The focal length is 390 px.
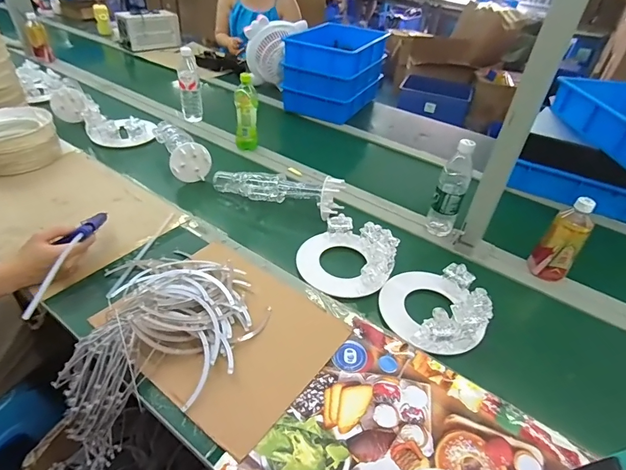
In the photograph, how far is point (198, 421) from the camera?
20.62 inches

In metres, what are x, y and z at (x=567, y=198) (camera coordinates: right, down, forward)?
(0.684, -0.097, 1.037)

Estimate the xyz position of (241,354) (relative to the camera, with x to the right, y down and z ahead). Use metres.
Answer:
(-0.114, 0.191, 0.613)

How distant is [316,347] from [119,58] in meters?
2.040

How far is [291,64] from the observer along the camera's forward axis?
53.65 inches

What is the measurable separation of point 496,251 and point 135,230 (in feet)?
2.614

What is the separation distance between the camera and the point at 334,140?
147.8 cm

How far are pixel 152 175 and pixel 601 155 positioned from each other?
1.169m

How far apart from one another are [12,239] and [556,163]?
1284mm

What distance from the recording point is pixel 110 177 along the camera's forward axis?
0.990 meters

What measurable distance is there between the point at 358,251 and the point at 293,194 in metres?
0.220

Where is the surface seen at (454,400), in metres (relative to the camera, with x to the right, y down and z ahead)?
(0.217, 0.252, 0.589)

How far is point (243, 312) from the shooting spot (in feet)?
2.123

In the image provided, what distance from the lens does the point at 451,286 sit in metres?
0.760

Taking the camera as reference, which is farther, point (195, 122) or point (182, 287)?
point (195, 122)

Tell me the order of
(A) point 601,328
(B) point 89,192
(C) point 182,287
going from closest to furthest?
1. (C) point 182,287
2. (A) point 601,328
3. (B) point 89,192

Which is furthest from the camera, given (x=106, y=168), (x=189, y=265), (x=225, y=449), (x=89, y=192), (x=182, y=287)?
(x=106, y=168)

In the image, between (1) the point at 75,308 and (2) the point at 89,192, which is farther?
(2) the point at 89,192

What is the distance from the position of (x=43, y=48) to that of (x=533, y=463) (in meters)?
2.103

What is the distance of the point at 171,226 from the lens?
2.822 feet

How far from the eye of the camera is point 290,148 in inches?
61.80

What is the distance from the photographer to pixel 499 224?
1.180 meters

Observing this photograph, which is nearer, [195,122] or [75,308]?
[75,308]
